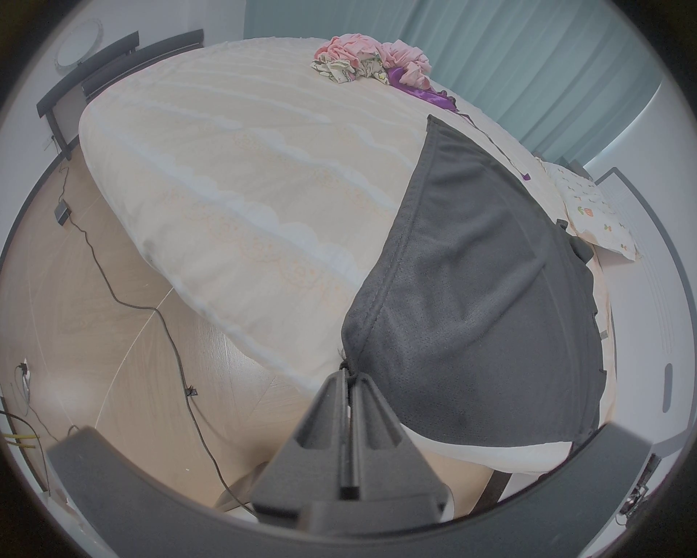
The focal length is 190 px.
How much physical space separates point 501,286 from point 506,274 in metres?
0.02

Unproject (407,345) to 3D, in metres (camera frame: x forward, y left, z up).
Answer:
(0.111, -0.037, -0.041)

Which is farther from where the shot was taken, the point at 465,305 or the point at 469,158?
the point at 469,158

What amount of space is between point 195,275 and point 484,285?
0.712ft

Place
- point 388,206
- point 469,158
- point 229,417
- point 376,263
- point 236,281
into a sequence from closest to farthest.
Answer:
1. point 236,281
2. point 376,263
3. point 388,206
4. point 469,158
5. point 229,417

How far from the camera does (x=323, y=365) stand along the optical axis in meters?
0.10

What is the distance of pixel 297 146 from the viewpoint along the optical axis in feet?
0.48

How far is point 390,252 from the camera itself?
0.410ft

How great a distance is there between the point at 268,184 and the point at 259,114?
12.5 cm

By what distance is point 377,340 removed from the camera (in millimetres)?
110

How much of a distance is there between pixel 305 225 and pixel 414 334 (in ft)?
0.32

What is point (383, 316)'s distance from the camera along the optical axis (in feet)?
0.36

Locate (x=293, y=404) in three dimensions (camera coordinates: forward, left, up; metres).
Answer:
(0.421, 0.141, -0.324)

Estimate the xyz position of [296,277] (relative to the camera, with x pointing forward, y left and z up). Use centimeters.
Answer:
(10.5, 2.9, 0.1)

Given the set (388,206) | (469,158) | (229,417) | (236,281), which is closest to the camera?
(236,281)

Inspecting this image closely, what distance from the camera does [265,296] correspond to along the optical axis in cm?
10.0

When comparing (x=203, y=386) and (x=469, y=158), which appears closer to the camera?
(x=469, y=158)

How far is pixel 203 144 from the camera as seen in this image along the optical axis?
4.73 inches

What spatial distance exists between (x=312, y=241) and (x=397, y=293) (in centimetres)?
6.2

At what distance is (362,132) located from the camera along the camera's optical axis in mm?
181

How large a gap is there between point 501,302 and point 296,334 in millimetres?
167

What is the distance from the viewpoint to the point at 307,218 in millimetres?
120

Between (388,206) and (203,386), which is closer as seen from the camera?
(388,206)
